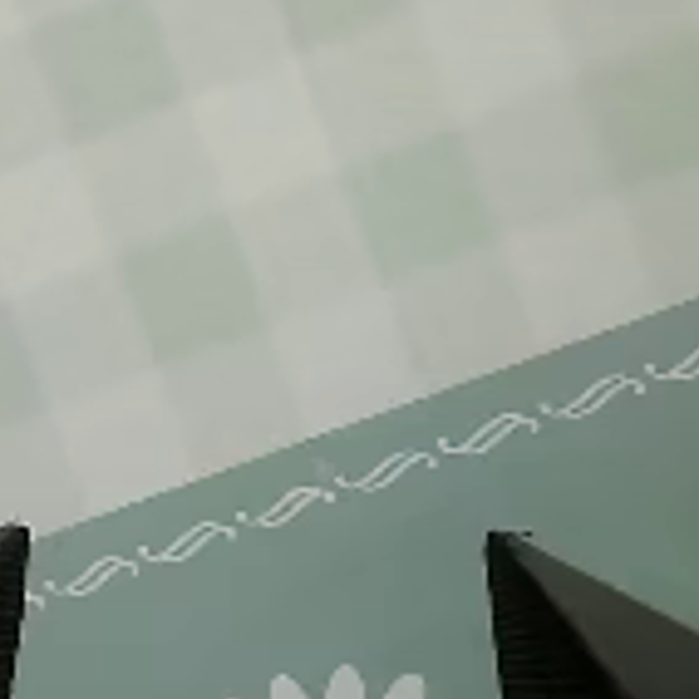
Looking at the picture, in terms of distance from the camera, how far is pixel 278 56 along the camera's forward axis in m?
0.380

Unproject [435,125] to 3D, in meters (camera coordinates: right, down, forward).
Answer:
(0.027, -0.071, 0.381)

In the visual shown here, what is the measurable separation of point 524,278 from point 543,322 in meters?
0.016

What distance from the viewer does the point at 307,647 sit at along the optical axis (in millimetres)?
393

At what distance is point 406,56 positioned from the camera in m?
0.379

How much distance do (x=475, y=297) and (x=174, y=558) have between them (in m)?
0.132

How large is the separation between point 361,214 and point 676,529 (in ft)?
0.472

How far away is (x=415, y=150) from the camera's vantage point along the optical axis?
1.251 ft

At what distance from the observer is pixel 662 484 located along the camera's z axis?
38.6 cm

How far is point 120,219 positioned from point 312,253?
64 millimetres

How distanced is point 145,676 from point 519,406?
0.155 m

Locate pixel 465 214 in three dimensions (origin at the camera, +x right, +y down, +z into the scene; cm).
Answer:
(3.7, -4.3, 38.2)

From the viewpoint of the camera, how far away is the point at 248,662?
1.292 feet

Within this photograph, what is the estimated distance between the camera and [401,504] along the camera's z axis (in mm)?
389

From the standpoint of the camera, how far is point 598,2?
0.376 m

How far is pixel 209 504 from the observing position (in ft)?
1.283

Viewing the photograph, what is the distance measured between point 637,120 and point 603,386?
8.4 centimetres

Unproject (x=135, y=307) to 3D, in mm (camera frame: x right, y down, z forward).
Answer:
(-70, -14, 387)
